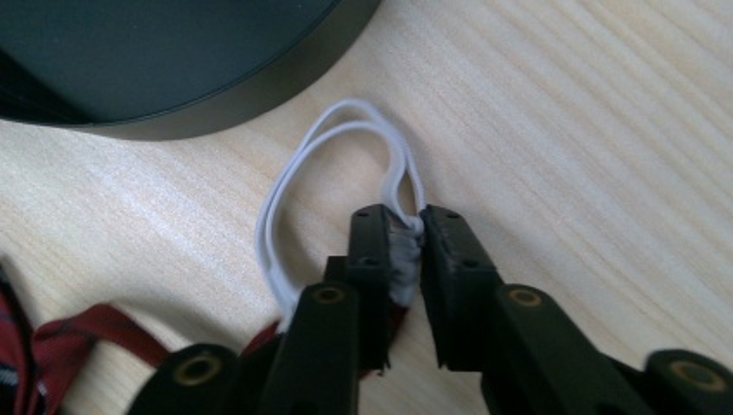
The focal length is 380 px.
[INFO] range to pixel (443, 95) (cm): 11.0
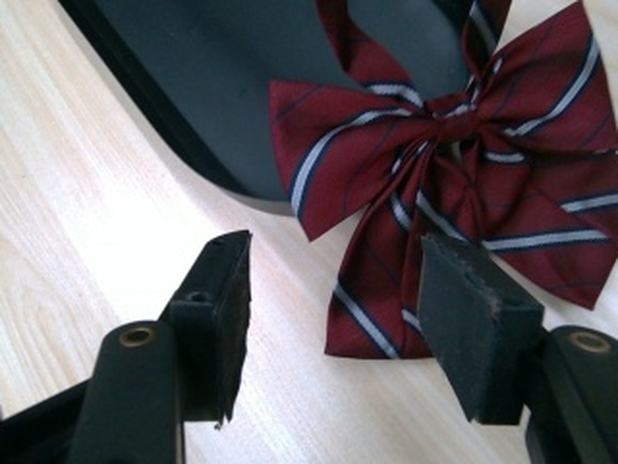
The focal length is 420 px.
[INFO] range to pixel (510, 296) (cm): 7.1
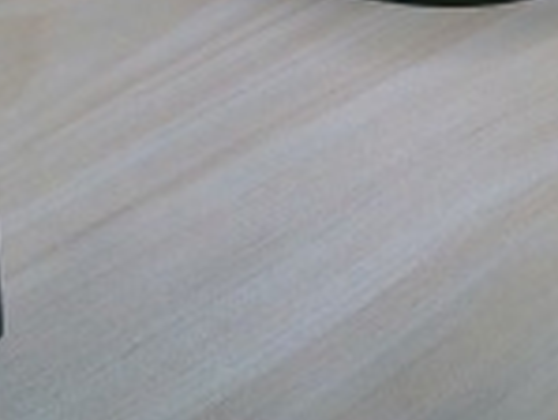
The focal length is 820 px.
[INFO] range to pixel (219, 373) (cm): 16.0
